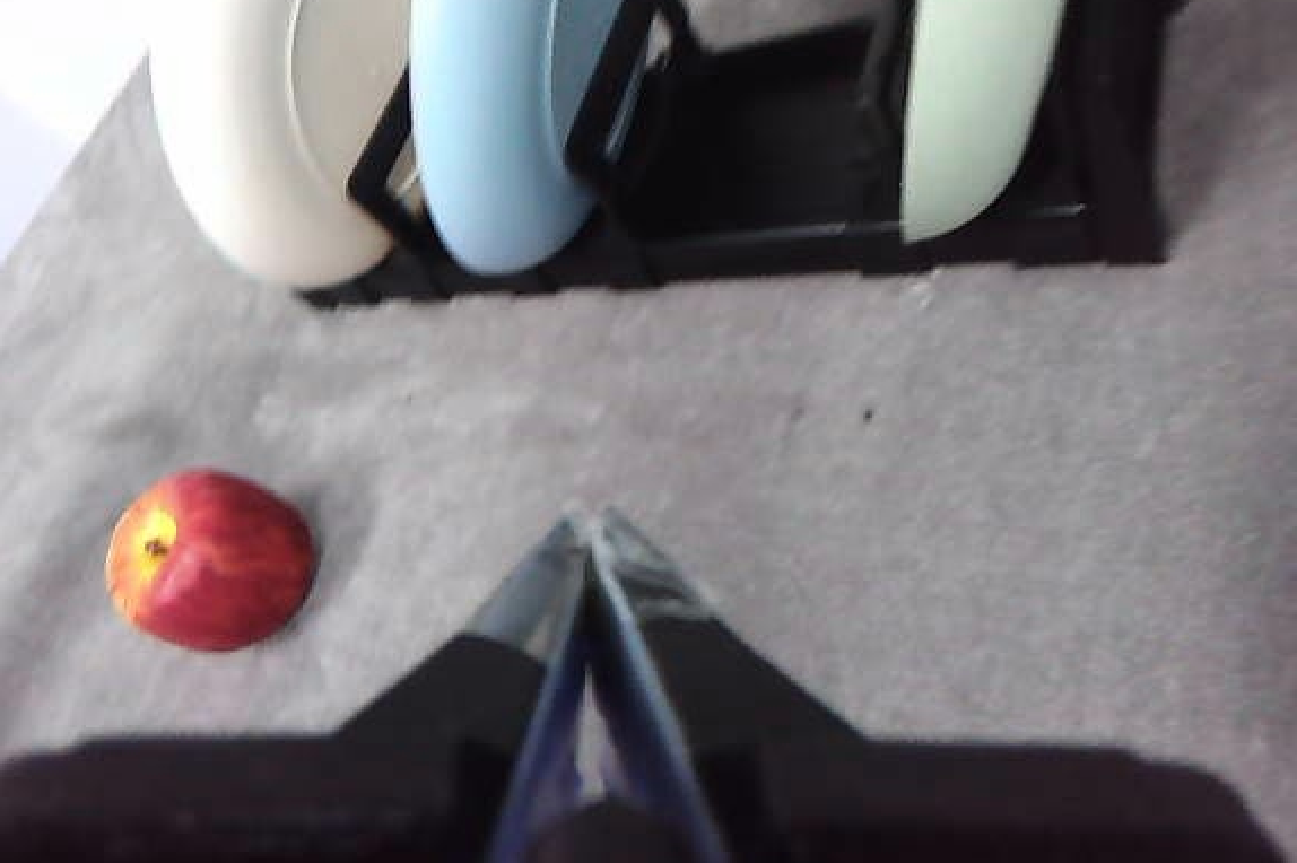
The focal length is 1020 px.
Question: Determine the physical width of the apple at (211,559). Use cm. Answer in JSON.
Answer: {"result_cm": 8.1}

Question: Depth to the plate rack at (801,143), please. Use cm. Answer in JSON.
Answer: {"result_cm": 40.7}

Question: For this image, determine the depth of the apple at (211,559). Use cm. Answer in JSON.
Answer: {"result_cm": 38.9}

